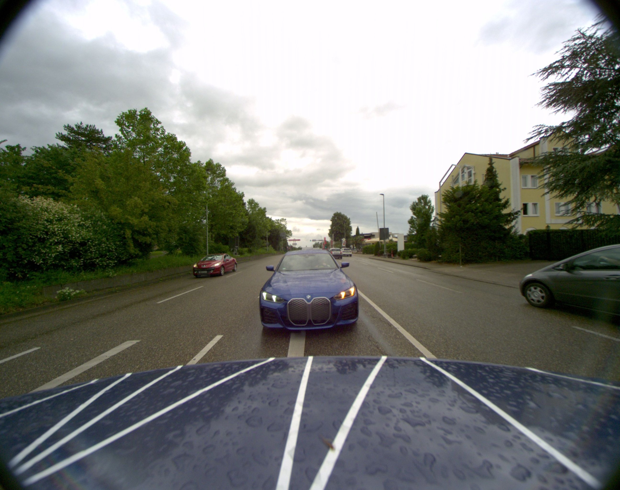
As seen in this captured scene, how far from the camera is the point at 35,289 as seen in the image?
717 cm

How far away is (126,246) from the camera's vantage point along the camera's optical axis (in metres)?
10.3

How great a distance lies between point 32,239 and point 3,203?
3.92ft

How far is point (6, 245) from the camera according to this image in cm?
664

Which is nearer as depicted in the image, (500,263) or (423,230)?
(500,263)

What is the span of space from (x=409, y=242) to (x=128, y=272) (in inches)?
1694

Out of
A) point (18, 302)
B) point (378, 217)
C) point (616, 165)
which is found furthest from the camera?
point (378, 217)

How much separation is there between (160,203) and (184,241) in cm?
618

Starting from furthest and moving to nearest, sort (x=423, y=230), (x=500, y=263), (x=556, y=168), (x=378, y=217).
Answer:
(x=423, y=230) > (x=378, y=217) > (x=500, y=263) > (x=556, y=168)

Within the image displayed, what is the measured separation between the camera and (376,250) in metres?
34.7

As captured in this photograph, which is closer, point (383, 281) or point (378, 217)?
point (383, 281)

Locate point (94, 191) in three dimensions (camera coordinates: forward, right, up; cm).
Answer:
(1085, -1080, 279)

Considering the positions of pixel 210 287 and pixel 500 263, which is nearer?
pixel 210 287

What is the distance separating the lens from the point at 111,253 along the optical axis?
32.5 feet

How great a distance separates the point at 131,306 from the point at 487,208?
64.6ft

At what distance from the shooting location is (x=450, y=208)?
1659 centimetres

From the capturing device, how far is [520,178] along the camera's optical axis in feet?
78.9

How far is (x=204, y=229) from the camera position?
2044 cm

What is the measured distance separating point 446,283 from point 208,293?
33.1ft

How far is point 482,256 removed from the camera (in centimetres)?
1493

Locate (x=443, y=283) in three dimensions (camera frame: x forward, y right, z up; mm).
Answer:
(9639, 5840, -1601)

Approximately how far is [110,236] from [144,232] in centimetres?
135

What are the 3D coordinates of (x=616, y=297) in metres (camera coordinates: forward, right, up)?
(3.92, 5.51, -0.91)
